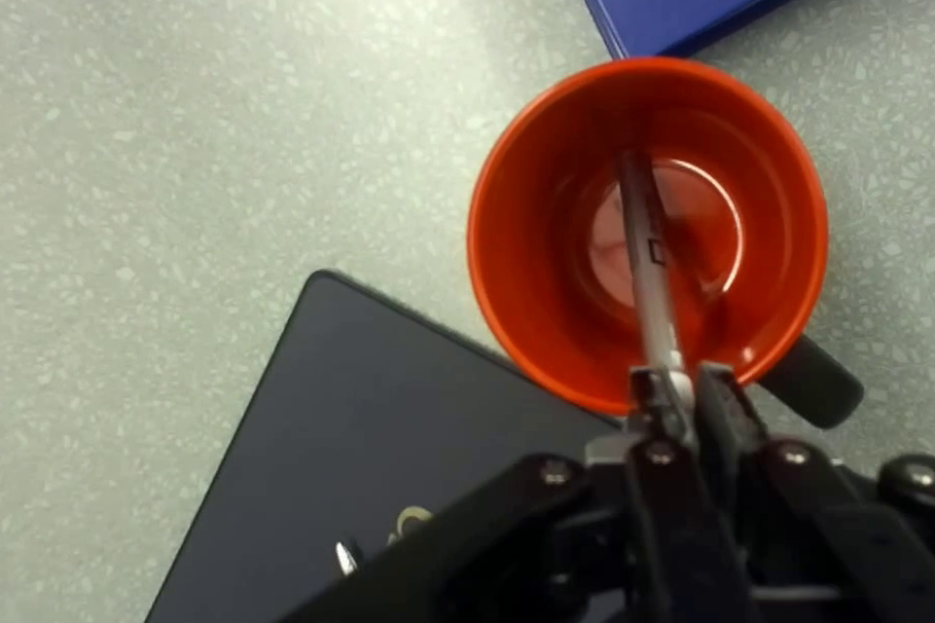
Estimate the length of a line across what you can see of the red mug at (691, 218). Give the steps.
Physical span ~ 8.7 cm
Endpoints: (470, 275), (821, 186)
Span in pixels = sqrt((821 - 470)**2 + (275 - 186)**2) = 362 px
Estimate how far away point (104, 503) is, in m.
0.329
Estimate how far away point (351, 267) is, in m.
0.293
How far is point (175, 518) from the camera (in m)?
0.323
